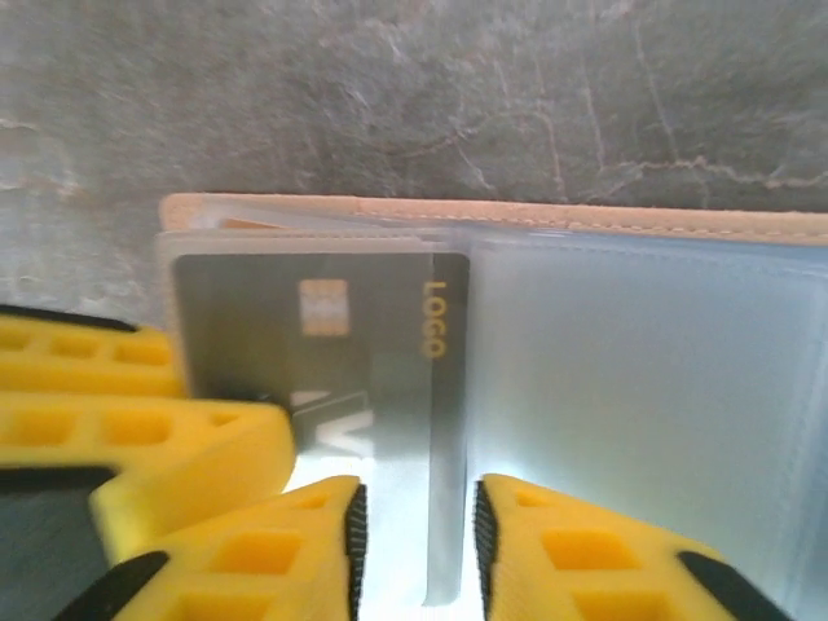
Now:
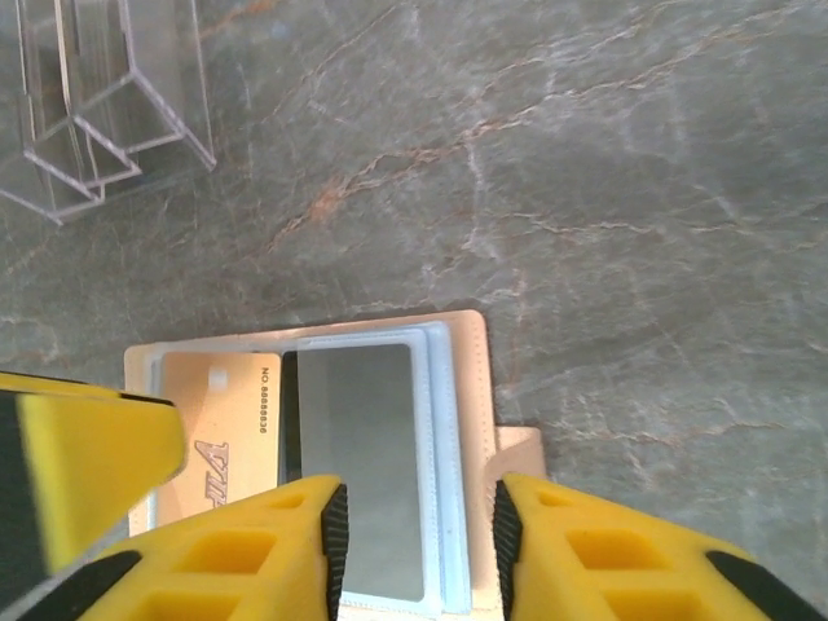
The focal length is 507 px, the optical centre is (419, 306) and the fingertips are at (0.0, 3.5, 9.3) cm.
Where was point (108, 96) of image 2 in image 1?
out of view
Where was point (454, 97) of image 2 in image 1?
out of view
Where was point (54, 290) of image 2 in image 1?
[48, 76]
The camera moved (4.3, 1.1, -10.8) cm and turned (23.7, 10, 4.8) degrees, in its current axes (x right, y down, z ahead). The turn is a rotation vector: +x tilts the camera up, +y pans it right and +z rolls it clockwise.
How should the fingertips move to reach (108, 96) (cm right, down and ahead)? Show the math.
Match in image 1: out of view, so can't triangulate
Depth by eye ≈ 16.5 cm
Right of the camera ≈ -10.3 cm
Down from the camera ≈ -6.9 cm
From the fingertips = (right, down, depth) − fingertips = (-10.3, -6.9, 16.5) − (0.0, 3.5, 9.3) = (-10.3, -10.4, 7.2) cm
Between the fingers? no
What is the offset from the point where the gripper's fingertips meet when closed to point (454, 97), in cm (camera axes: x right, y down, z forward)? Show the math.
Match in image 1: out of view, so can't triangulate
Depth by eye ≈ 19.2 cm
Right of the camera = (x − centre x) × depth ÷ focal length = (454 − 419) × 19.2 ÷ 507 = 1.3 cm
Down from the camera = (y − centre y) × depth ÷ focal length = (97 − 306) × 19.2 ÷ 507 = -7.9 cm
From the fingertips = (right, down, depth) − fingertips = (1.3, -7.9, 19.2) − (0.0, 3.5, 9.3) = (1.3, -11.4, 9.9) cm
Between the fingers? no
